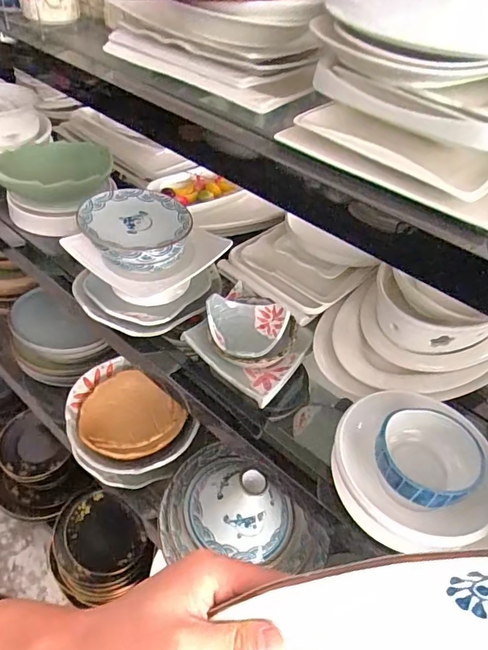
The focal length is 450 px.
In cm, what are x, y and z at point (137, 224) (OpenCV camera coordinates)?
(-16.6, -15.7, 70.4)

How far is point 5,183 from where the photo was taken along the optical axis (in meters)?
0.860

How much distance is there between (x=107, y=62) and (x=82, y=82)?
5.8 cm

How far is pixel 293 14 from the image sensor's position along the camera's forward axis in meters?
0.547

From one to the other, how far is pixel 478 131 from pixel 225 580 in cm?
41.4

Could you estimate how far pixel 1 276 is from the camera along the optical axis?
112.9 centimetres

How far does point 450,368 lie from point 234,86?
1.636ft

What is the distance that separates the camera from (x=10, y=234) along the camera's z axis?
1.032m

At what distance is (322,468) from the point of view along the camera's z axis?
0.614 metres

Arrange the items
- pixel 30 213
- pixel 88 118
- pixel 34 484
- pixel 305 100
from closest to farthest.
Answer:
pixel 305 100
pixel 30 213
pixel 88 118
pixel 34 484

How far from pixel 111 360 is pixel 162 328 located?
12.98 inches

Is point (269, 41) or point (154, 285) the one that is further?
point (154, 285)

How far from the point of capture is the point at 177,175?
0.979 meters

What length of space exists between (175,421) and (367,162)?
2.108 feet

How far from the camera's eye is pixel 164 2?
0.568 meters

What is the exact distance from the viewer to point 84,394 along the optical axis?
96.2 centimetres

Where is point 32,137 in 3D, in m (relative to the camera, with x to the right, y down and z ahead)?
(-0.457, -0.407, 0.973)

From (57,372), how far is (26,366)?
0.080 meters

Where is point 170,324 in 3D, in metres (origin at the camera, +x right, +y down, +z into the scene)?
(-0.118, 0.000, 0.725)

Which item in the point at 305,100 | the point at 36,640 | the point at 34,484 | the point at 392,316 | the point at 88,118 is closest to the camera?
the point at 36,640

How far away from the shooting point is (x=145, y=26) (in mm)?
576

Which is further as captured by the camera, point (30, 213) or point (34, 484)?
point (34, 484)

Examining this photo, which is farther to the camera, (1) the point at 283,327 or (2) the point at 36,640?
(1) the point at 283,327
